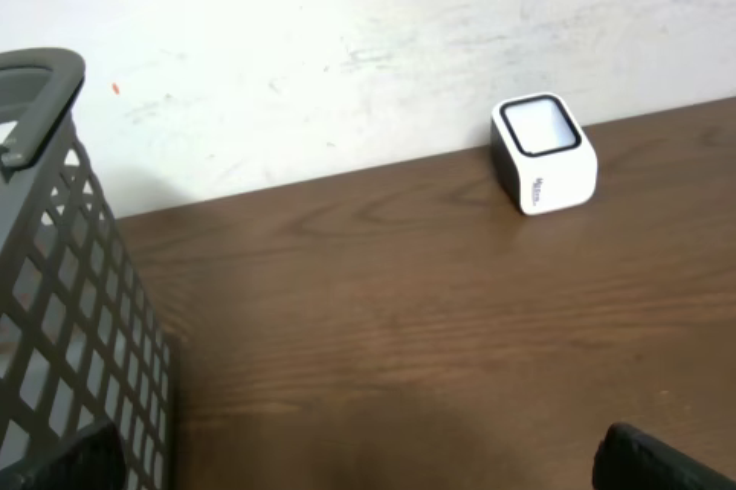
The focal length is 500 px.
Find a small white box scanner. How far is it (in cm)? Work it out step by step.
Position in the image: (542, 153)
Endpoints: (530, 96), (556, 209)
Apparent size = √((556 - 530)² + (209 - 96)²) = 116 px
True size ≈ 13.5 cm
Distance = focal length × true size / apparent size = 500 × 13.5 / 116 = 58.2 cm
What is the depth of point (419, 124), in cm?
64.7
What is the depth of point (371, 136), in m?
0.650
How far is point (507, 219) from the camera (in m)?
0.561
